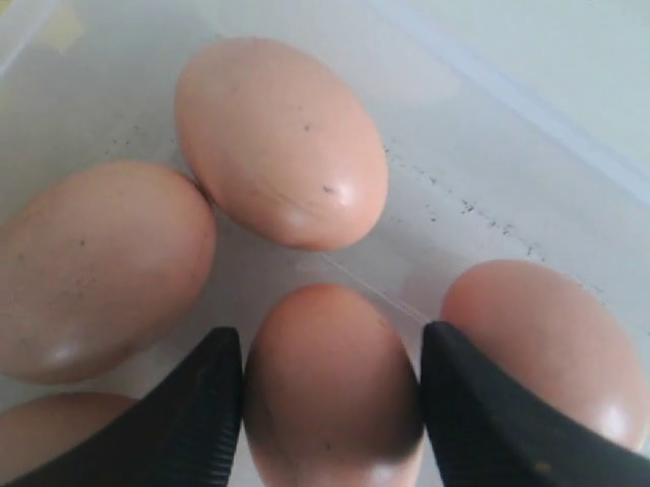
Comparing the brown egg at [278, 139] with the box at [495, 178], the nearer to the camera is the brown egg.
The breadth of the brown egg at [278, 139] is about 55 mm.
